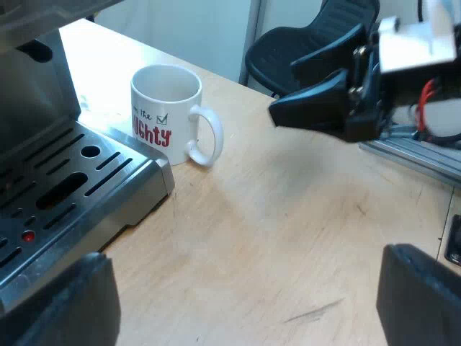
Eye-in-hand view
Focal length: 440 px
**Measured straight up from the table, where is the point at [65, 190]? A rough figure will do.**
5 centimetres.

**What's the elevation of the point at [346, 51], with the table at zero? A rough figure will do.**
19 centimetres.

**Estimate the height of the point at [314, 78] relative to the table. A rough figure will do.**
16 centimetres.

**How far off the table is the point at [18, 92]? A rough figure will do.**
11 centimetres.

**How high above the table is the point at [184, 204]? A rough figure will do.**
0 centimetres.

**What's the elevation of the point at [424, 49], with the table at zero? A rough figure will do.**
23 centimetres.

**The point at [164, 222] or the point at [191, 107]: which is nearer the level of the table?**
The point at [164, 222].

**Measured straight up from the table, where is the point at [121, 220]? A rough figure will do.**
3 centimetres.

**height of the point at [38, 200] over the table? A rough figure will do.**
5 centimetres.

